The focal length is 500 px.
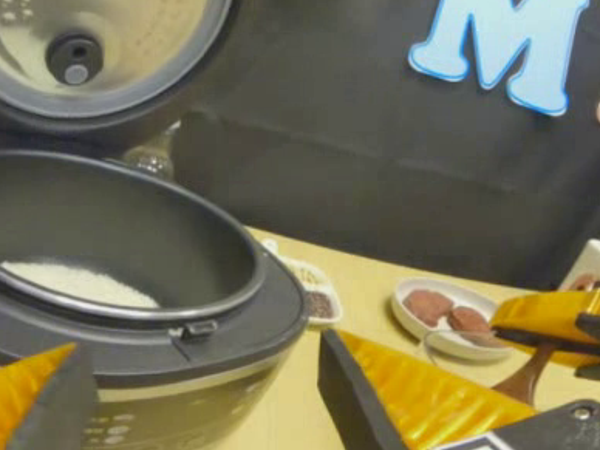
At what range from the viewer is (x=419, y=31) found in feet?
2.608

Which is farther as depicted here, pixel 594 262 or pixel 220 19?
pixel 594 262

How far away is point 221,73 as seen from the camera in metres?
0.410

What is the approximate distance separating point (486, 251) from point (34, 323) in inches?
38.15

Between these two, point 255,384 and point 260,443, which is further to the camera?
point 260,443

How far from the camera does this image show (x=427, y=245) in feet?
3.219

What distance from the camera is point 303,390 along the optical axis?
47.0 cm

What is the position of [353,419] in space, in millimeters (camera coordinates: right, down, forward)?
(16, 59, 122)

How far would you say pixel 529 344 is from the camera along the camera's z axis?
1.464ft

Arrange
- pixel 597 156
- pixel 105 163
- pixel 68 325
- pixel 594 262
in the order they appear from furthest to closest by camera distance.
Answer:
pixel 597 156, pixel 594 262, pixel 105 163, pixel 68 325

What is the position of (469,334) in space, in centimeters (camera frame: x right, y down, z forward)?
(22.9, 17.6, 62.9)

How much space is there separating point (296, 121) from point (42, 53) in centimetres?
55.4

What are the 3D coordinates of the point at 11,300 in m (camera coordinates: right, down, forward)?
(-0.124, 0.046, 0.193)

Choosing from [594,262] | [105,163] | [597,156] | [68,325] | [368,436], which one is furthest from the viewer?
[597,156]

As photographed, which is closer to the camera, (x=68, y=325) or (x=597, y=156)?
(x=68, y=325)

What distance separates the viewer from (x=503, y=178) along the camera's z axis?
0.944m

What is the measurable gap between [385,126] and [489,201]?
11.74 inches

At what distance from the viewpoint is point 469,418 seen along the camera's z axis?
0.347 feet

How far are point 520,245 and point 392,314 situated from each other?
1.581 feet

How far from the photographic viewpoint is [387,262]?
988 millimetres

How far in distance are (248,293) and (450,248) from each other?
0.795 metres

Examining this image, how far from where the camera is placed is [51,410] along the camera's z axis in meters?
0.107

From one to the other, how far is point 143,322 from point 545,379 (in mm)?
603
